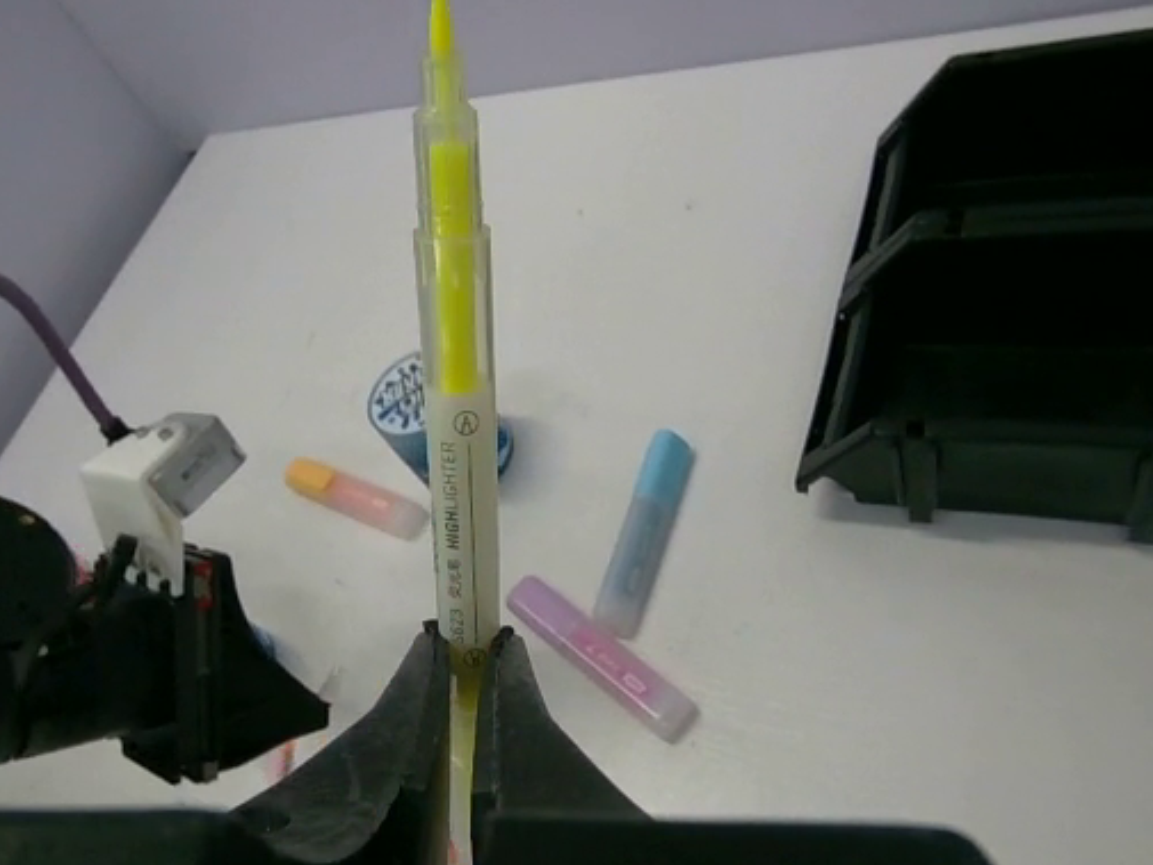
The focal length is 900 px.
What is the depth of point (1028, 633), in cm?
38.7
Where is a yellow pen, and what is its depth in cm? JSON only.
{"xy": [453, 240], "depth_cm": 11.0}
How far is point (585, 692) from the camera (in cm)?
45.8
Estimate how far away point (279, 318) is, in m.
0.723
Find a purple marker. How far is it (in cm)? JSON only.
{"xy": [544, 610], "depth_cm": 47.3}
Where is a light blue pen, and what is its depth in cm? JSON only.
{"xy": [640, 546], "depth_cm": 47.2}
